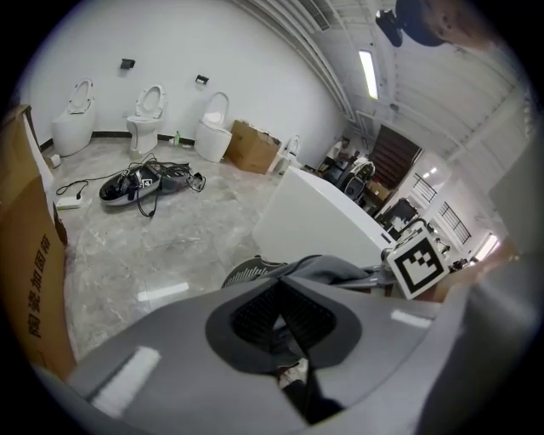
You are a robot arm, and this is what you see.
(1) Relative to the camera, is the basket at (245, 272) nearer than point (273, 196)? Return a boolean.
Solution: true
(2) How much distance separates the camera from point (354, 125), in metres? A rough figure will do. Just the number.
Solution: 3.49
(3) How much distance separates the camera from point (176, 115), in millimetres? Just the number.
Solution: 1279
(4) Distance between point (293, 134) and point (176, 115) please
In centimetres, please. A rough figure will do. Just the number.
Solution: 247
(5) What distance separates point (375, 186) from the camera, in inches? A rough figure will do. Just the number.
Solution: 101
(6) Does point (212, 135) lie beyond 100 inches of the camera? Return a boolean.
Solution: false
